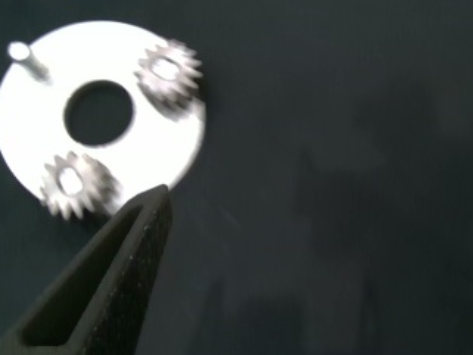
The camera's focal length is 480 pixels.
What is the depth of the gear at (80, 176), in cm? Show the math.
Real size ≈ 3.8 cm
Edges: (73, 215), (85, 155)
Size in the image = sqrt((85 - 73)^2 + (215 - 155)^2) = 61 px
Distance from the camera = focal length * real size / size in the image = 480 * 3.8 / 61 = 29.9 cm
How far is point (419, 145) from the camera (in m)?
0.35
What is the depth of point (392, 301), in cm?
33.3
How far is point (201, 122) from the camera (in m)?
0.34
